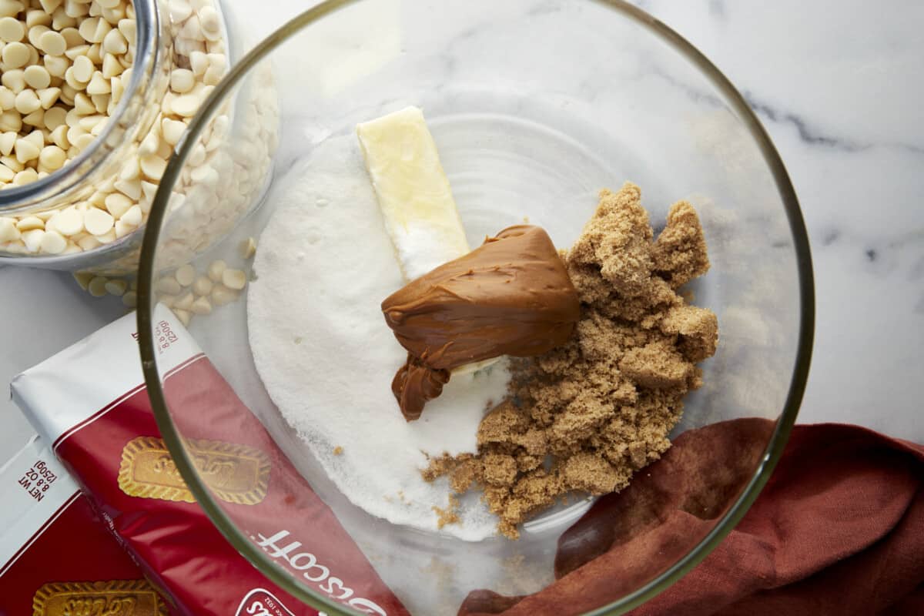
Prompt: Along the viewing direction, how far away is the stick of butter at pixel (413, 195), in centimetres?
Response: Measured from the camera, the stick of butter at pixel (413, 195) is 46.9 cm away.

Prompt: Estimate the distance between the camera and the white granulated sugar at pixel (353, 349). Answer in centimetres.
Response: Measured from the camera, the white granulated sugar at pixel (353, 349) is 47.7 cm away.

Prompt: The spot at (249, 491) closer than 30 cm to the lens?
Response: No.

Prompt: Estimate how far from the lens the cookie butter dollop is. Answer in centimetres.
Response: By my estimate, the cookie butter dollop is 44.0 cm from the camera.

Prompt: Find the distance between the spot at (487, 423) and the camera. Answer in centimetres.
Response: The distance from the camera to the spot at (487, 423) comes out to 46.9 cm.

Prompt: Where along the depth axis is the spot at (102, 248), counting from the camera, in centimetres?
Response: The camera sees the spot at (102, 248) at a depth of 44.3 cm.

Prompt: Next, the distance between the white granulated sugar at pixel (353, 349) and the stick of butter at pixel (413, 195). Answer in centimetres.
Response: The white granulated sugar at pixel (353, 349) and the stick of butter at pixel (413, 195) sit about 7.3 cm from each other.

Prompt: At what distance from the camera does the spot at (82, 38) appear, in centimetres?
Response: From the lens, the spot at (82, 38) is about 45.2 cm away.

